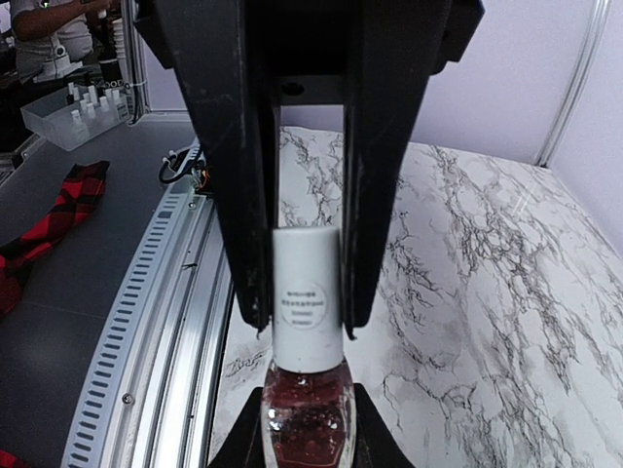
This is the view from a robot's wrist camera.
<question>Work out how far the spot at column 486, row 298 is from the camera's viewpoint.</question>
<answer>Around 14.7 inches.</answer>
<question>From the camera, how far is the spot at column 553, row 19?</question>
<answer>Around 20.3 inches.</answer>
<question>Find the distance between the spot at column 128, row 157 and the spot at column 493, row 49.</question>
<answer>Around 30.8 inches.</answer>
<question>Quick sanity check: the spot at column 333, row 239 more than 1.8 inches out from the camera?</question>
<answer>Yep.</answer>
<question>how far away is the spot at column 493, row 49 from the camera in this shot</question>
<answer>Around 23.0 inches.</answer>
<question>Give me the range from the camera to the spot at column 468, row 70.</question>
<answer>Around 24.5 inches.</answer>
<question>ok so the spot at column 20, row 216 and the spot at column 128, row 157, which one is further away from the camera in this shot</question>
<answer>The spot at column 128, row 157.</answer>
